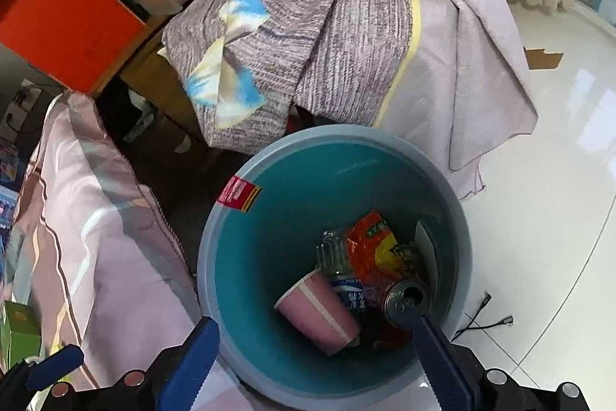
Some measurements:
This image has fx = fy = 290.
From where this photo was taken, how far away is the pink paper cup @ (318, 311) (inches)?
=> 11.9 inches.
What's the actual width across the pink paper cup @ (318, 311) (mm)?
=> 56 millimeters.
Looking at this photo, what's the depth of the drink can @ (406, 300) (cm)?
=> 28.4 centimeters.
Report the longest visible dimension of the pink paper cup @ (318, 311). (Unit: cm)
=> 8.8 centimeters.
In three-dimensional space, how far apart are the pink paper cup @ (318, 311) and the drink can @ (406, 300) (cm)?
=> 9.3 centimeters.
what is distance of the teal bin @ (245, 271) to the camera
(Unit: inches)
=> 12.1 inches.
